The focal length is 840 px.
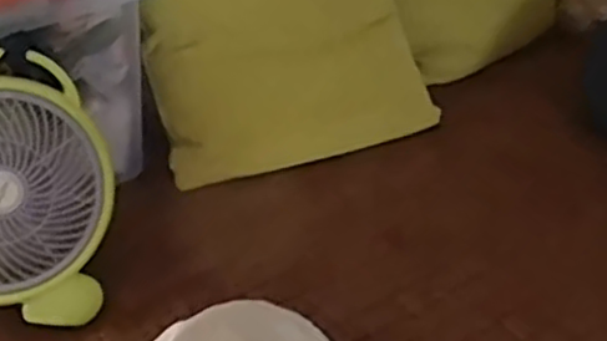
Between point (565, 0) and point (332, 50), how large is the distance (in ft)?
1.696

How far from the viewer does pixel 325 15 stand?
1176 mm

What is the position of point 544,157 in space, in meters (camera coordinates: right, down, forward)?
(0.311, -0.018, 1.111)

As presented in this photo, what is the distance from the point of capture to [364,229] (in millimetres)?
970

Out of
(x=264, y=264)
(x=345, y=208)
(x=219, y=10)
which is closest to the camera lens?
(x=264, y=264)

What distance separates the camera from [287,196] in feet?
3.315

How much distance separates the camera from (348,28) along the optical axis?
119.0 centimetres

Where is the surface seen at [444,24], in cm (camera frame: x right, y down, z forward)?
(21.1, -22.0, 125.8)

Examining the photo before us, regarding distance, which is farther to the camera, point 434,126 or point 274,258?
point 434,126

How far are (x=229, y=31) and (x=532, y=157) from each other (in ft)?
1.415

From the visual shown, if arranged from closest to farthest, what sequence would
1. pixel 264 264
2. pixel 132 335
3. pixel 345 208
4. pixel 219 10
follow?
pixel 132 335, pixel 264 264, pixel 345 208, pixel 219 10

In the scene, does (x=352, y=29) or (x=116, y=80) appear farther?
(x=352, y=29)

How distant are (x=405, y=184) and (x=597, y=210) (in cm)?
22.7

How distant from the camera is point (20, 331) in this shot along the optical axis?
0.812 m

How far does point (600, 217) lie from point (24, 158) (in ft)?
2.173

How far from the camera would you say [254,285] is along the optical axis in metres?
0.876

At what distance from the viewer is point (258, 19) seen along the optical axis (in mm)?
1135

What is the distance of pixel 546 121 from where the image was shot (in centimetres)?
115.7

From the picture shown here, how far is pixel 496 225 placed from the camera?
1014mm

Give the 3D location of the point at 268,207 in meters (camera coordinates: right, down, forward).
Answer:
(-0.042, 0.043, 0.991)

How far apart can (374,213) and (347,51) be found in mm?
283

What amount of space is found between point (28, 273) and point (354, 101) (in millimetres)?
548

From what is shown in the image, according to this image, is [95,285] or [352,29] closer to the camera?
[95,285]
